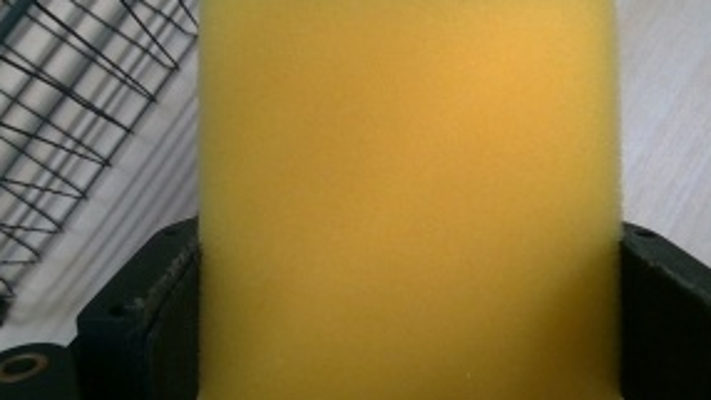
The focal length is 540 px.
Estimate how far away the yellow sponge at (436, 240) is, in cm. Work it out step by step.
Physical size: about 6.5 cm
Edges: (202, 240), (617, 240)
Apparent size = 617 - 202 = 415 px
Distance from the camera = focal length * physical size / apparent size = 540 * 6.5 / 415 = 8.5 cm
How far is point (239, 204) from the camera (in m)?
0.08
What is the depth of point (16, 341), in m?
0.18
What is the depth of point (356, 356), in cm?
8.2
